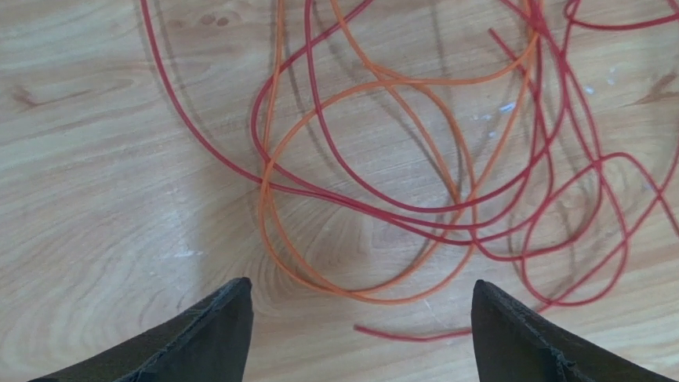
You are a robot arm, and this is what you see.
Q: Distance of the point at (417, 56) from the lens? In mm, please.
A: 209 mm.
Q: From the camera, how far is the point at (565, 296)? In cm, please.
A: 22.6 cm.
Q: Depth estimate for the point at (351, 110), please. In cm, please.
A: 20.7 cm.
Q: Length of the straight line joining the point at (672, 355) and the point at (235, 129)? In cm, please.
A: 23.2 cm.
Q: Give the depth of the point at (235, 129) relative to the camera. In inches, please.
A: 7.9 in.
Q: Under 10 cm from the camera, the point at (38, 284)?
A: Nope.
